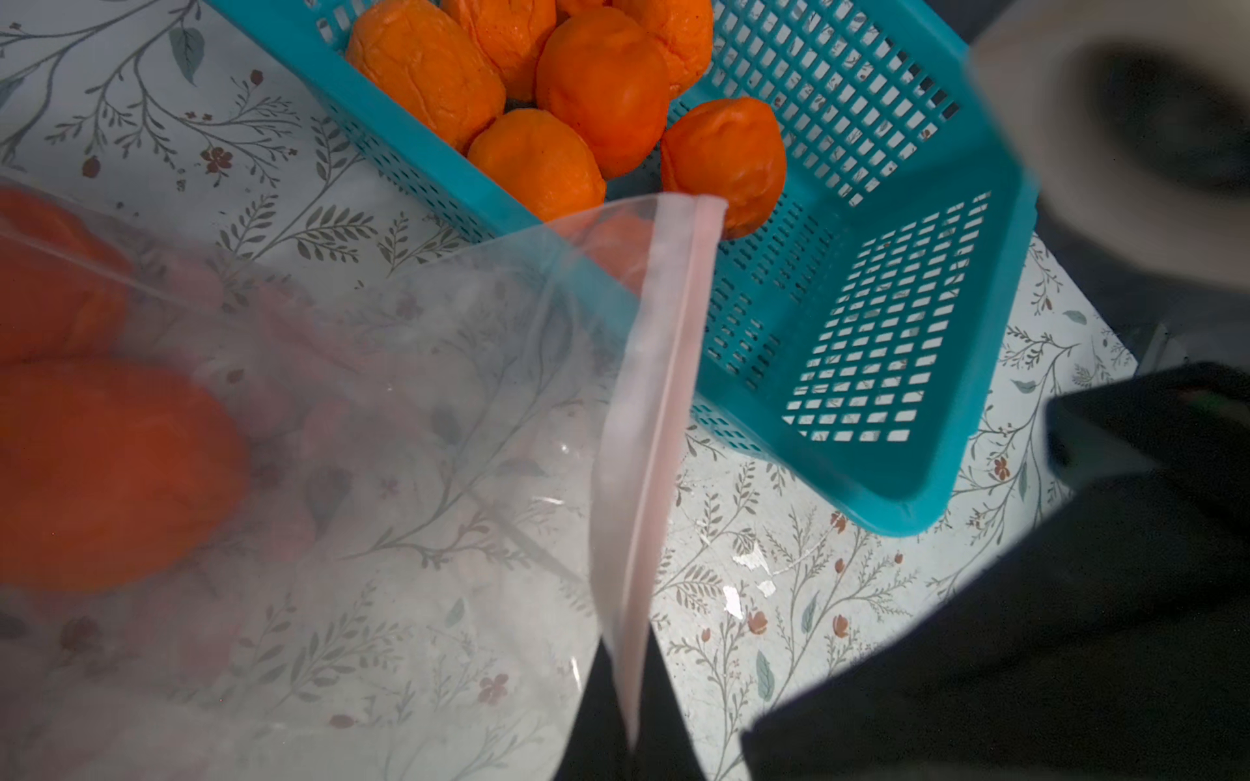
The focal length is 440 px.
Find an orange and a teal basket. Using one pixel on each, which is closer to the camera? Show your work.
Orange: at (722, 150), depth: about 23.1 cm
Teal basket: at (866, 294), depth: about 27.9 cm
Compare the depths: 23.1 < 27.9
Answer: orange
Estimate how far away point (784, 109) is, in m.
0.301
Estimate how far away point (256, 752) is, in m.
0.176
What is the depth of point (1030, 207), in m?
0.232
